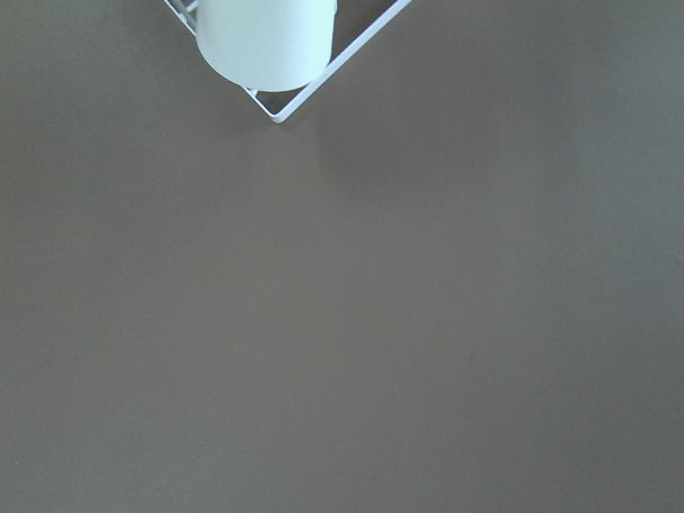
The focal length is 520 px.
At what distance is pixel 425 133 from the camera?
35.4 centimetres

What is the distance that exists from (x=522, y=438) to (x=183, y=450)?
9.17 inches

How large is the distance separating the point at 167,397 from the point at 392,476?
16.6 cm

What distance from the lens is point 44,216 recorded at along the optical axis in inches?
14.97

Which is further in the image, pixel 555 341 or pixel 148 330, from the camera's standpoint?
pixel 148 330

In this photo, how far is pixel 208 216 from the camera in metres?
0.368

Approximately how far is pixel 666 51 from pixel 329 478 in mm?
362

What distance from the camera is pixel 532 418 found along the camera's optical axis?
34.5cm

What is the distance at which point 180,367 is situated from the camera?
369 millimetres

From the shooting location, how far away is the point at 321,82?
14.04 inches

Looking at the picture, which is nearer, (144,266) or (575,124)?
(575,124)

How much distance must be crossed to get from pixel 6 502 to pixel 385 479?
0.917 feet

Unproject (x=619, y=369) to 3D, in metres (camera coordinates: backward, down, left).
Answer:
(-0.340, 0.074, -0.181)

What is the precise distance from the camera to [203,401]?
1.204ft

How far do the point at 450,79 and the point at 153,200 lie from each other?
0.223 m

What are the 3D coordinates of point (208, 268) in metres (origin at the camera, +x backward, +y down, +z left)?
(-0.368, 0.009, 0.094)

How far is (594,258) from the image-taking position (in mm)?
342

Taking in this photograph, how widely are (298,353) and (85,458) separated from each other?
17.4 centimetres

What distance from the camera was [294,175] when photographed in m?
0.362

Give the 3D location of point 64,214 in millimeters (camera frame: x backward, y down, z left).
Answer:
(-379, -30, 201)

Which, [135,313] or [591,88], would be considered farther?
[135,313]
